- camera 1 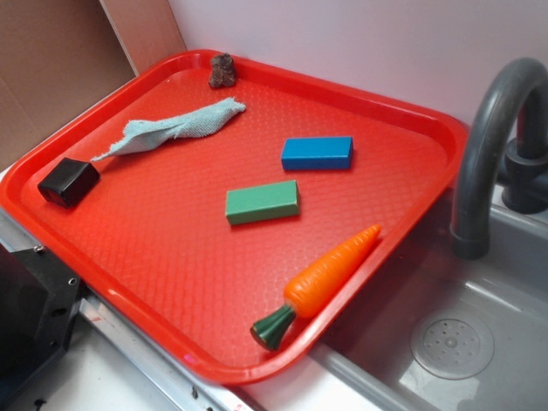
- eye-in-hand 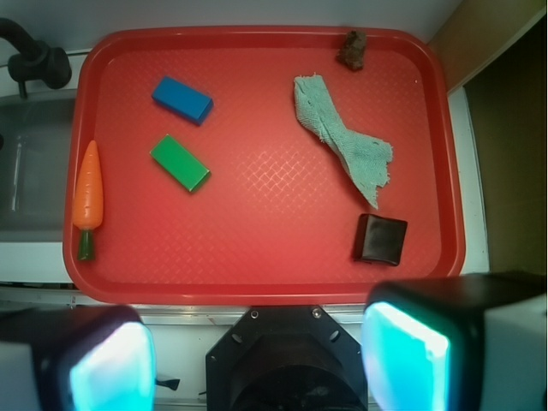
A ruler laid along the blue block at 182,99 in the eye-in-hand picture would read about 0.064 m.
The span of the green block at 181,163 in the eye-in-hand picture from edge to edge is 0.030 m.
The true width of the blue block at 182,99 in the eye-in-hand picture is 0.032 m.
